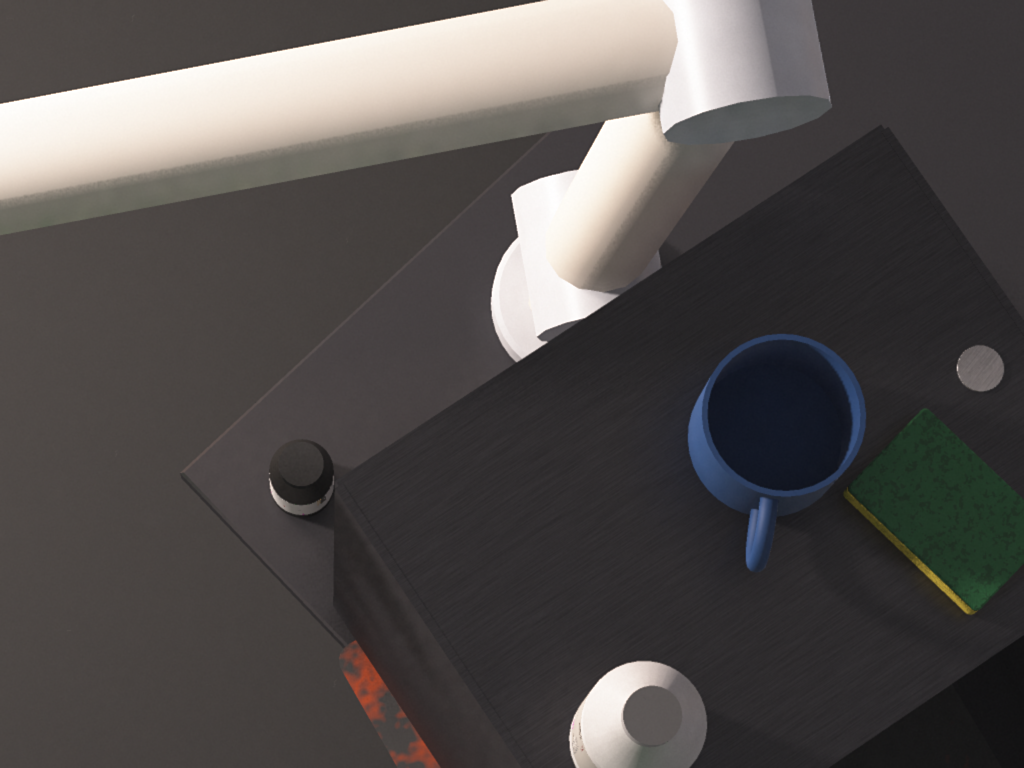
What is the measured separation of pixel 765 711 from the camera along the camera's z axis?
2049 millimetres

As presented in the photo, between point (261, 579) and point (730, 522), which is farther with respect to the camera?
point (261, 579)

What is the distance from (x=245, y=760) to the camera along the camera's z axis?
3.20 metres

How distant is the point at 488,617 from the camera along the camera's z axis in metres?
2.05

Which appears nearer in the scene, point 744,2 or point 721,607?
point 744,2

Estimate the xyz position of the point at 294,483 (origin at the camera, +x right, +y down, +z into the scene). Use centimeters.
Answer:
(-14.5, 6.6, 251.0)

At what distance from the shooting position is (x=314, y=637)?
3223 mm

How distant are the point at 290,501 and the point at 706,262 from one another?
1.767 ft

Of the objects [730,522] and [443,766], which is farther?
[443,766]

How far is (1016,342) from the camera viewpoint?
2092 mm

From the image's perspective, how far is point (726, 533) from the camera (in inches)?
81.31

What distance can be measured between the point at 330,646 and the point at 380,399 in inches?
25.05

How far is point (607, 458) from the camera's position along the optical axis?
2.07 meters

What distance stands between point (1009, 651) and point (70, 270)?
40.73 inches

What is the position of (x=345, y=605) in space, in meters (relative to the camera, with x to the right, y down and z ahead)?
(-0.110, 0.147, 2.493)

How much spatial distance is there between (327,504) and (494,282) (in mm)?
193

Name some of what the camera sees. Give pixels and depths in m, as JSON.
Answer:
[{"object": "bottle", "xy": [301, 478], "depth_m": 2.511}]

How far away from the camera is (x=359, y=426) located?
262.3 cm
